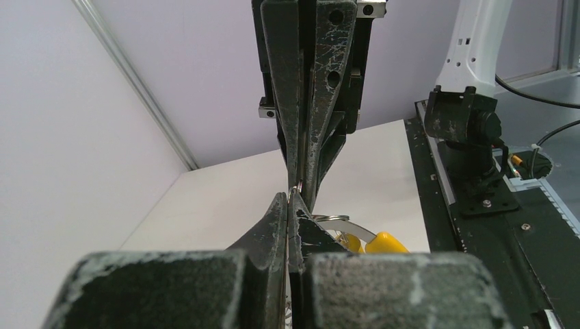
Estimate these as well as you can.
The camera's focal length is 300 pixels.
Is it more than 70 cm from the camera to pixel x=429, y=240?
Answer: no
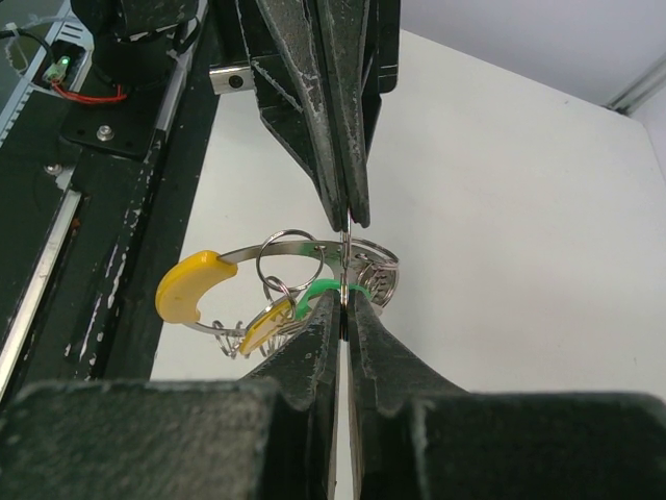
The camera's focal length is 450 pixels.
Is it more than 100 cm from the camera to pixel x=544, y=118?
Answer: no
